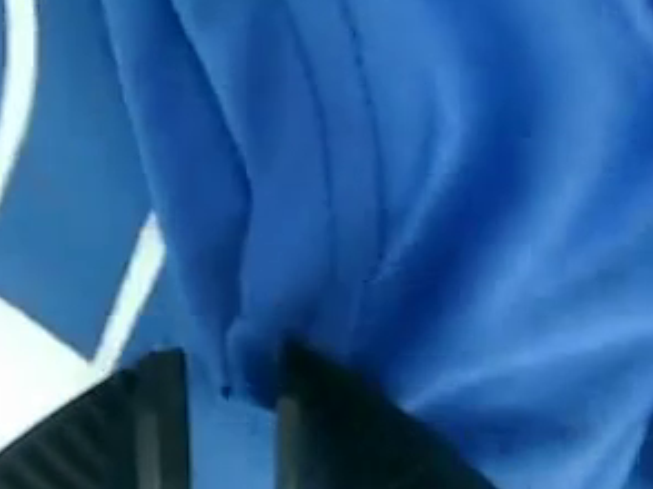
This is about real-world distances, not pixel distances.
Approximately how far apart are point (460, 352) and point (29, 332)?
0.051 metres

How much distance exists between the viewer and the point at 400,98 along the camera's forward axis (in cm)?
10.0

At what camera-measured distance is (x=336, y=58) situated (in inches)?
3.91

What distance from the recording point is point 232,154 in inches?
4.11

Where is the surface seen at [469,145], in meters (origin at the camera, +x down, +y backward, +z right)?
(-0.010, -0.100, 0.014)

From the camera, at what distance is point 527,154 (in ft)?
0.320

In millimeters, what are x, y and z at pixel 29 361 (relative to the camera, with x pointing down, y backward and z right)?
(14, -121, -36)

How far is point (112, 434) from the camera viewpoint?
0.109m

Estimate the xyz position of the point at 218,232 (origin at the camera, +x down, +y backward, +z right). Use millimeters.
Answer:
(-1, -108, -12)

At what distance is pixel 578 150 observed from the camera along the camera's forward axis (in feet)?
0.315

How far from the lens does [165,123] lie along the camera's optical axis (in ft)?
0.336

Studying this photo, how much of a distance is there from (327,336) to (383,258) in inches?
0.46

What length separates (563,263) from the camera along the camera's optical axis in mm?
101

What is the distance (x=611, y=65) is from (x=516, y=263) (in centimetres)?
2.2

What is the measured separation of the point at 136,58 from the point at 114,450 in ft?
0.137

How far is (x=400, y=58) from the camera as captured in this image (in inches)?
3.86

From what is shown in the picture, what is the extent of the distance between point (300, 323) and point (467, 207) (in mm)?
23
